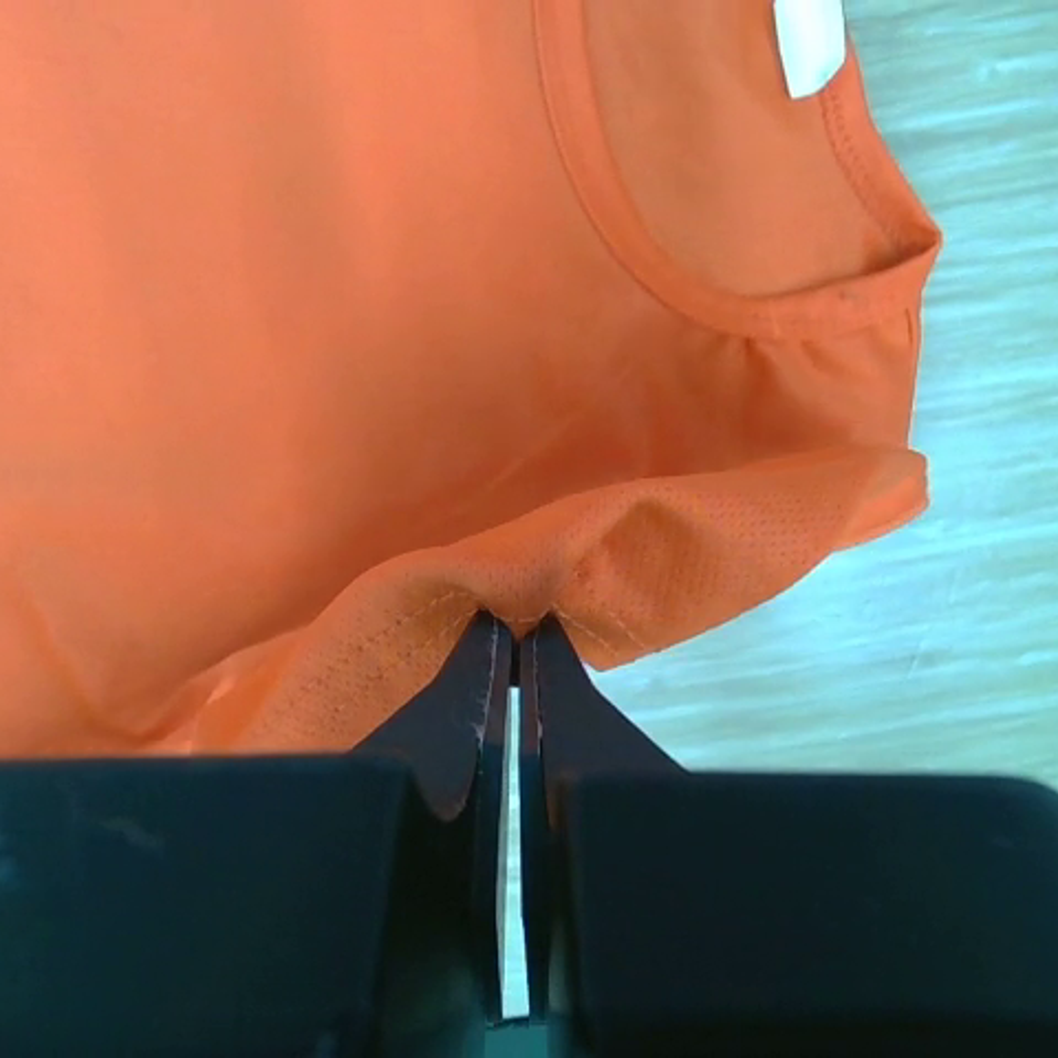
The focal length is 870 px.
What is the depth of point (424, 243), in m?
0.259
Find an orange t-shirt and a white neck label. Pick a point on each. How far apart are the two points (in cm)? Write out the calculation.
Orange t-shirt: pixel (265, 287), depth: about 26.2 cm
White neck label: pixel (810, 40), depth: about 23.6 cm
Offset across the image: about 17.0 cm
Depth offset = 26.2 - 23.6 = 2.6 cm
Distance = sqrt(offset across the image^2 + depth offset^2) = sqrt(17.0^2 + 2.6^2) = 17.2 cm
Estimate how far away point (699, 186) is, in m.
0.253
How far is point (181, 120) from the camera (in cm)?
25.0
